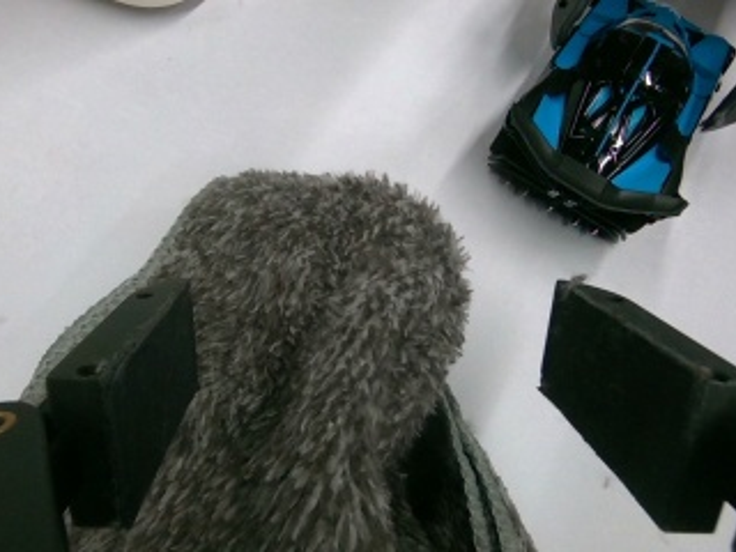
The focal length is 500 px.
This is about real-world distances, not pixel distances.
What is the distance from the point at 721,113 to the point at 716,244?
0.05 m

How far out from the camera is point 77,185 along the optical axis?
17.9cm

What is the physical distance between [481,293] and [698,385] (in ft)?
0.40

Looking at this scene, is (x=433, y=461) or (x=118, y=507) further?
(x=433, y=461)

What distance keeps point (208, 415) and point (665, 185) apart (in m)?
0.17

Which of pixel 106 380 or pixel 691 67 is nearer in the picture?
pixel 106 380

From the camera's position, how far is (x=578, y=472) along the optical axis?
0.549ft

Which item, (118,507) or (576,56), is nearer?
(118,507)

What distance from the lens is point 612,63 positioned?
205 millimetres

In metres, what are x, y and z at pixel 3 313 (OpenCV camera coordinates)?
(-0.121, 0.013, 0.155)

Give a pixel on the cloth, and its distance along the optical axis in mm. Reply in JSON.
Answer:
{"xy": [323, 346], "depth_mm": 103}

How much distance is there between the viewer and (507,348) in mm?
181

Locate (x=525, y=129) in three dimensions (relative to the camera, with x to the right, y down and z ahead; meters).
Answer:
(0.055, -0.052, 0.182)

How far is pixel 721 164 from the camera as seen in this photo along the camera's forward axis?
0.24 m

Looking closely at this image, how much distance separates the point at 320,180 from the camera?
0.482ft

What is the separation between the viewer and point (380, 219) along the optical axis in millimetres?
129

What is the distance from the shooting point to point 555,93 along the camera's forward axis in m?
0.20

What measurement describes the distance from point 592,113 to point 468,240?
2.62 inches
